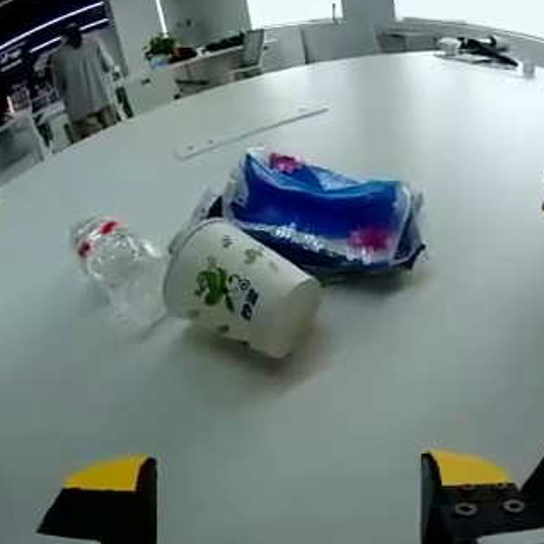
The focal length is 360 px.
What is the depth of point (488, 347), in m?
0.20
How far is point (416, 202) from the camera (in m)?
0.30
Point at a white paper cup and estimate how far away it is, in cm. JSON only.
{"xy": [231, 285], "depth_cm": 20.3}
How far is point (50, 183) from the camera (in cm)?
61.4
